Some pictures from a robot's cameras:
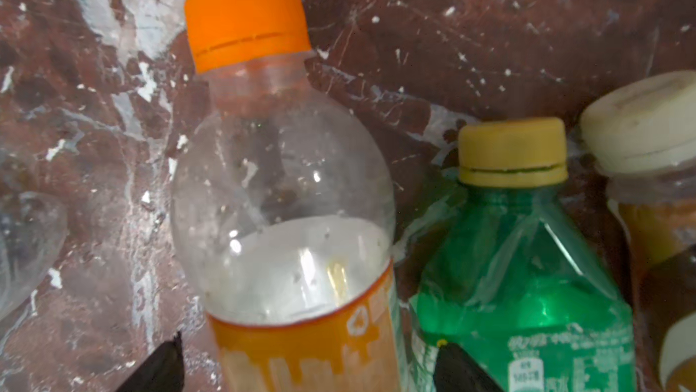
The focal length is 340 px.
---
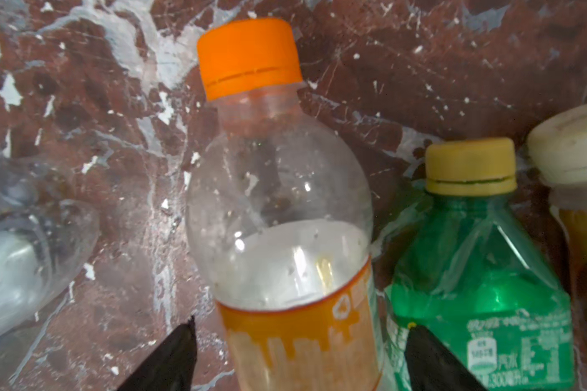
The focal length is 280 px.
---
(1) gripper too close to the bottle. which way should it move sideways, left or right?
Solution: Left
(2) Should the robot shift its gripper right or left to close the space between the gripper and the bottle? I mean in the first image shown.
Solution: Right
